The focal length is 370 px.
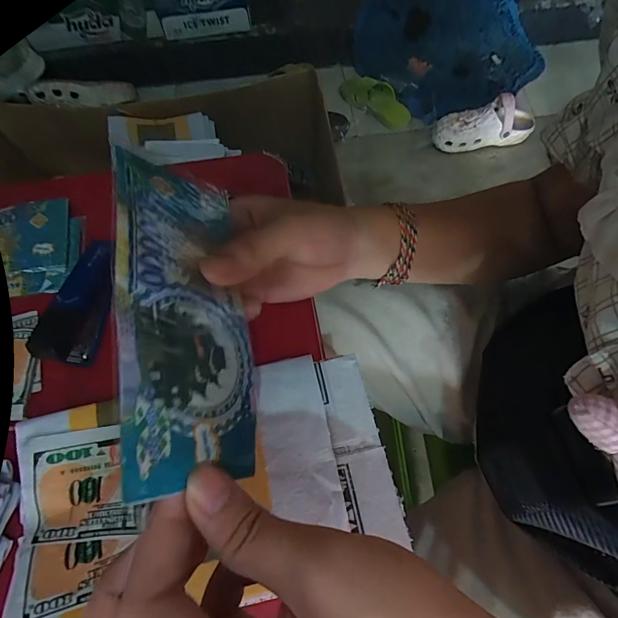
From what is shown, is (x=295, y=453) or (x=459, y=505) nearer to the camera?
(x=295, y=453)

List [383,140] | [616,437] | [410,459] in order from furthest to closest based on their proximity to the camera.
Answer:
[383,140] → [410,459] → [616,437]

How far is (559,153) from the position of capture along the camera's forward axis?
0.868 ft

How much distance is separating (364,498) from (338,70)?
3.991 feet

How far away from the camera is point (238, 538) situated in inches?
4.73

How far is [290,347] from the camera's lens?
258 millimetres

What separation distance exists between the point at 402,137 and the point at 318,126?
266 mm

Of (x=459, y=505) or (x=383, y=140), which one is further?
(x=383, y=140)

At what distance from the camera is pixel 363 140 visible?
100.3cm

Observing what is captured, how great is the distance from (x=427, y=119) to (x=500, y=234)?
872 mm

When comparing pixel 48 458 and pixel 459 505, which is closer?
pixel 48 458

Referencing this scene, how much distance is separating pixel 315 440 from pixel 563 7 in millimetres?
1448

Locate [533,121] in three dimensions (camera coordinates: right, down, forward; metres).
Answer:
(0.592, -0.495, 0.966)

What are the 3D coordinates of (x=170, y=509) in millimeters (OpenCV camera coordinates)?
(-45, 65, 120)

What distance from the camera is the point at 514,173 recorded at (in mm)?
933

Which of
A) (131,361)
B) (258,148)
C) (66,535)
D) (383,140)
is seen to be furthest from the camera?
(383,140)

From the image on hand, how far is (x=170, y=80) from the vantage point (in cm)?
108.1

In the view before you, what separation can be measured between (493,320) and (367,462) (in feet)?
0.66

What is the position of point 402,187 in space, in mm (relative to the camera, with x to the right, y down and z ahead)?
(241, -314, 942)

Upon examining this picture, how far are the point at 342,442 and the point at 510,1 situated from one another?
1.36 m

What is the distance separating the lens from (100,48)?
0.98 m

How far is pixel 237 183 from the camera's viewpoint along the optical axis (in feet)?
1.14

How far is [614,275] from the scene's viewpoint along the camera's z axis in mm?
185
